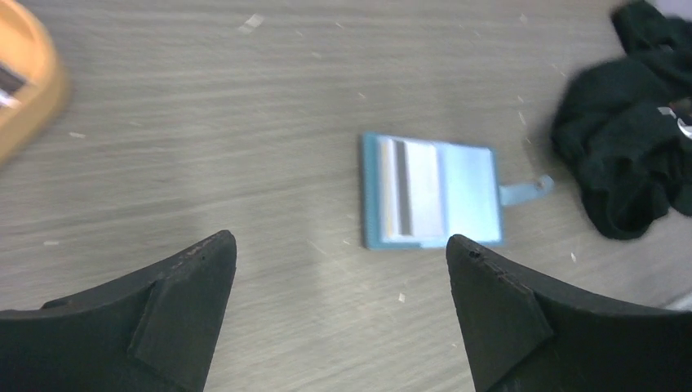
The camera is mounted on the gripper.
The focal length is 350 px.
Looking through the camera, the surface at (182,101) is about 26.8 centimeters away.
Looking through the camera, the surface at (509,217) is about 37.6 centimeters away.
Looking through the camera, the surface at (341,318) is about 28.9 centimeters away.
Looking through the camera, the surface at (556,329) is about 7.1 centimeters away.
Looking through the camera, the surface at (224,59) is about 28.5 centimeters away.
